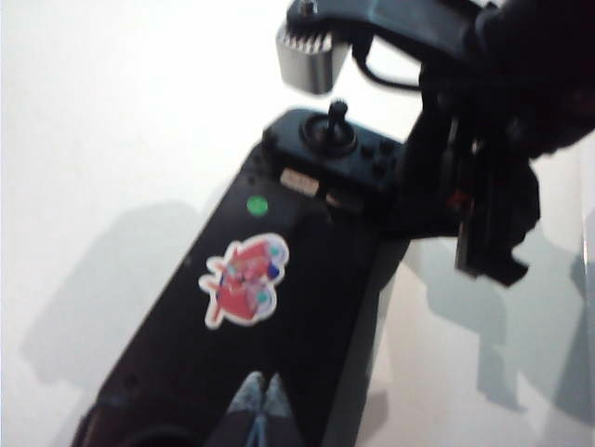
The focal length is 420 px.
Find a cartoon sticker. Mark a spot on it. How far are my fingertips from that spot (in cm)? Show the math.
Where the fingertips would meet: pixel (264, 394), depth ≈ 9.5 cm
Cartoon sticker: pixel (244, 278), depth ≈ 18.3 cm
Ahead = object depth − fingertip depth = 18.3 − 9.5 = 8.8 cm
Right of the fingertips ≈ -1.7 cm
Down from the fingertips ≈ -1.4 cm
Distance = √(ahead² + right² + down²) = √(8.8² + (-1.7)² + (-1.4)²) = 9.1 cm
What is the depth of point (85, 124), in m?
0.231
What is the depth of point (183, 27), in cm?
29.4
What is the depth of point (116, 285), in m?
0.192
